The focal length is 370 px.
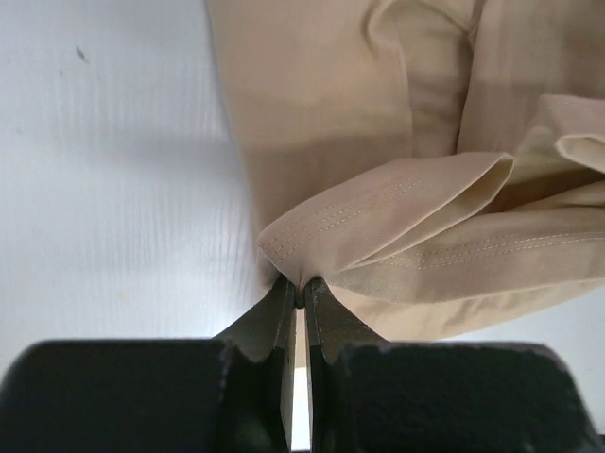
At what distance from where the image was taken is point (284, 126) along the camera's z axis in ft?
0.640

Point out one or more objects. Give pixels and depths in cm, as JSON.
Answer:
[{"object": "white desk", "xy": [105, 189], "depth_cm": 20.2}, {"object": "beige t-shirt", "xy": [321, 124], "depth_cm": 19.7}]

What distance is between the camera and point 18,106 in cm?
18.1

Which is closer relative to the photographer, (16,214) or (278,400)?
(278,400)

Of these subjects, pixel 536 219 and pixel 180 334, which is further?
pixel 180 334

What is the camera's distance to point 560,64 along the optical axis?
0.671ft

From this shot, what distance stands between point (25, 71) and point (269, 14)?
0.121 meters

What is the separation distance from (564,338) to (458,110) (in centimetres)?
22.5

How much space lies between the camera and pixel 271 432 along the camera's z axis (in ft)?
0.221

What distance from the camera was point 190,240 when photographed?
0.221 meters

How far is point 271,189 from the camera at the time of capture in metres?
0.203

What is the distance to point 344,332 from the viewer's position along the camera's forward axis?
0.265 feet

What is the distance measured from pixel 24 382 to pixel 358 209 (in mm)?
131

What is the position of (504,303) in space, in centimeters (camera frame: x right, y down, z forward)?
(11.5, 3.9, 20.7)

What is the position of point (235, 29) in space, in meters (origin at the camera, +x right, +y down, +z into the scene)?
(-0.032, -0.100, 0.178)

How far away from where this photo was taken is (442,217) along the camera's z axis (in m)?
0.167

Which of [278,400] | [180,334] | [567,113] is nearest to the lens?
[278,400]

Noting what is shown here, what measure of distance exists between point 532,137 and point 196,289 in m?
0.202
